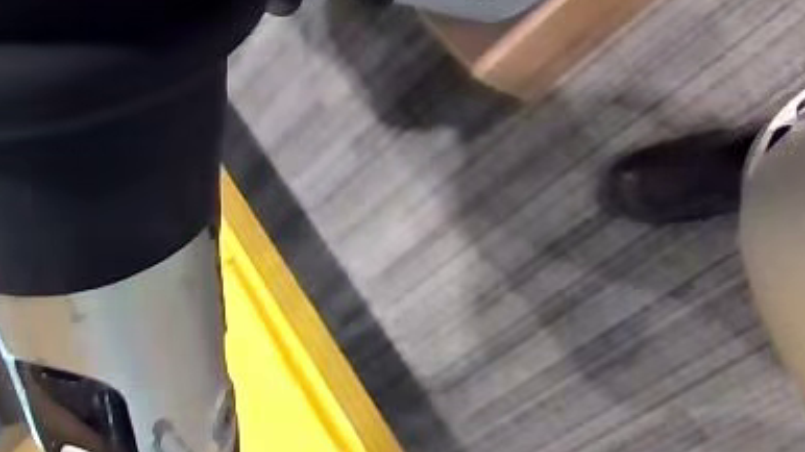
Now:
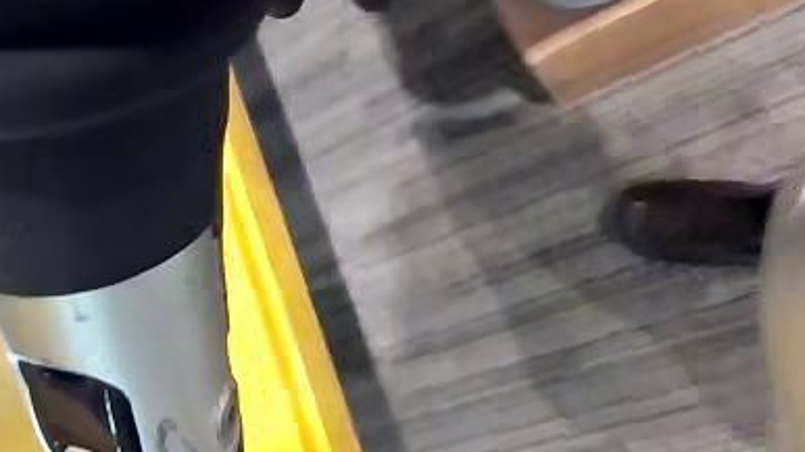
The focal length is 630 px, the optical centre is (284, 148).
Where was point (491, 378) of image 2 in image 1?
[541, 380]
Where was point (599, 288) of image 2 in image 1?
[617, 265]
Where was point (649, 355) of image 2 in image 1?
[684, 318]
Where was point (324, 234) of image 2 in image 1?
[345, 279]
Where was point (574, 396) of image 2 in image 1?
[625, 377]
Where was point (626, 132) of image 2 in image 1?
[598, 110]
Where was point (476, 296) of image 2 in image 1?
[505, 304]
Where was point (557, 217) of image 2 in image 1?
[558, 207]
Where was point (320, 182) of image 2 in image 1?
[328, 229]
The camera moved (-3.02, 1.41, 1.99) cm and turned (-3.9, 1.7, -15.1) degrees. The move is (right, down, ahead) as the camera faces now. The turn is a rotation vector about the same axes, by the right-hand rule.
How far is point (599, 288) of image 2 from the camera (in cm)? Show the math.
In image 1: (617, 265)
Lens distortion: small
Without the rotation = (617, 265) rotated by (3.9, -1.7, 15.1) degrees = (554, 298)
Disparity in x = 554 - 599 = -45 px
Pixels from centre = 554 - 284 = 270 px
Depth = (focal length * move right - pixels from centre * move ahead) / disparity = (630 * (-3.02) - 270 * 1.99) / (-45) = (-1902.6 - 537.3) / (-45) = -2439.9 / (-45) = 54.2 cm
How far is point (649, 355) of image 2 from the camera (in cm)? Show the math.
In image 1: (684, 318)
Lens distortion: small
Without the rotation = (684, 318) rotated by (3.9, -1.7, 15.1) degrees = (601, 362)
Disparity in x = 601 - 649 = -48 px
Pixels from centre = 601 - 284 = 317 px
Depth = (focal length * move right - pixels from centre * move ahead) / disparity = (630 * (-3.02) - 317 * 1.99) / (-48) = (-1902.6 - 630.83) / (-48) = -2533.43 / (-48) = 52.8 cm
